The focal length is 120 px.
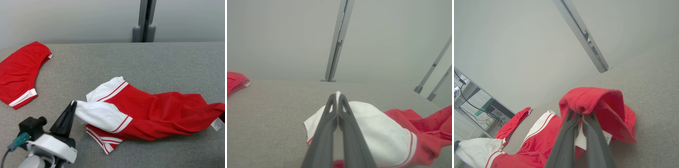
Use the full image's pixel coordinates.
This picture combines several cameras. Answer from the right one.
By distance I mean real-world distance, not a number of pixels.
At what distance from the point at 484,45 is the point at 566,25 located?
0.565 meters

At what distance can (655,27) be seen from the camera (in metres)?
0.518

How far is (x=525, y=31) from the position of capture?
70.5 cm

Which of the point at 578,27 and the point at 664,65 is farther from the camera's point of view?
the point at 578,27

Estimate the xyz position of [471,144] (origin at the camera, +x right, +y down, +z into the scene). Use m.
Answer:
(-0.205, 0.131, 0.255)

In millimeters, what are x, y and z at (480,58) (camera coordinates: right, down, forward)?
(-597, -178, 883)

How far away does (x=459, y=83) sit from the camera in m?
1.147

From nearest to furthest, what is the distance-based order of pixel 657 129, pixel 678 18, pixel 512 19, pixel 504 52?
pixel 657 129 < pixel 678 18 < pixel 512 19 < pixel 504 52

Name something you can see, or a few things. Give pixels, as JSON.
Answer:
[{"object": "red hem", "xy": [591, 100]}]

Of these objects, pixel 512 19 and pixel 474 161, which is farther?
pixel 512 19

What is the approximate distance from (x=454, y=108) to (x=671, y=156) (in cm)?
189.1

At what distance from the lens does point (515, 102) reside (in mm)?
1081

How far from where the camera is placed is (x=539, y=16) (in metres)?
0.644

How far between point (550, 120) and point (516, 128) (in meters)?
0.294

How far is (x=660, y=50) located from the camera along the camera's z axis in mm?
311

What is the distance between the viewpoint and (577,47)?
2.232 ft

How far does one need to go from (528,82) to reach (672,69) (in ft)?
2.811

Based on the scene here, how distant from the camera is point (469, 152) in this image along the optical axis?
244 mm
